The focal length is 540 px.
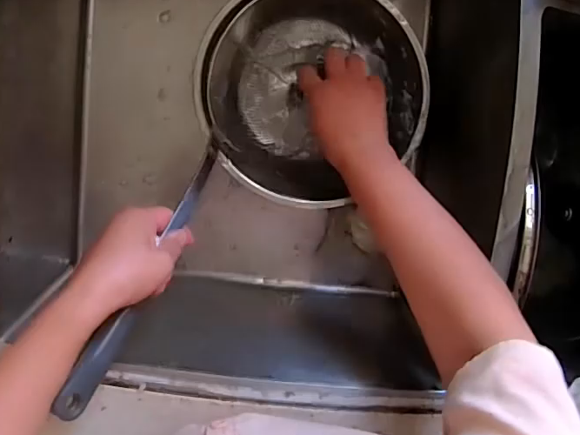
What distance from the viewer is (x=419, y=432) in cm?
44.4

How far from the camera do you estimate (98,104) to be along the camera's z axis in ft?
1.849

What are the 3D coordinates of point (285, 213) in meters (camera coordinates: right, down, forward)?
(-0.005, -0.004, 0.624)

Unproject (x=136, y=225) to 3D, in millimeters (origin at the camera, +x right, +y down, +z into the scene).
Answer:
(-117, 6, 394)

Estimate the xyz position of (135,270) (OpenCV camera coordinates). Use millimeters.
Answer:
(-111, 39, 375)

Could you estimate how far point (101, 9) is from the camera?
0.544 m

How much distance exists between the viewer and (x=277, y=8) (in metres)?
0.532

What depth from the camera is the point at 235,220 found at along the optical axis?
2.037ft

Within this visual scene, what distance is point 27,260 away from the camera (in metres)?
0.469

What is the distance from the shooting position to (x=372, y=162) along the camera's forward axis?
0.446 m

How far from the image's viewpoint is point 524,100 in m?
0.383

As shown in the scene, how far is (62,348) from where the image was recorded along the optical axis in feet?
1.096
